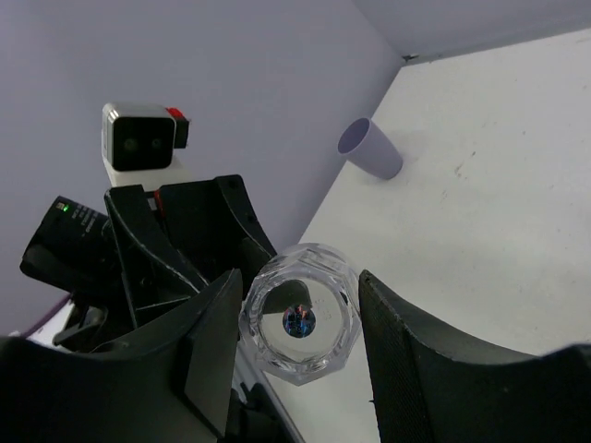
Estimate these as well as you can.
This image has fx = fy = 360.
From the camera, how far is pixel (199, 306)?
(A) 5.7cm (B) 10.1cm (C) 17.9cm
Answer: (B)
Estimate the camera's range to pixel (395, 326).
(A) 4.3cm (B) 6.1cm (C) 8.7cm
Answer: (C)
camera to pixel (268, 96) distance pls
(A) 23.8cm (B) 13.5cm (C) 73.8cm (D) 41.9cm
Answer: (C)
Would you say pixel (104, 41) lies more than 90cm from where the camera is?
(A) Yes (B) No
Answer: (B)
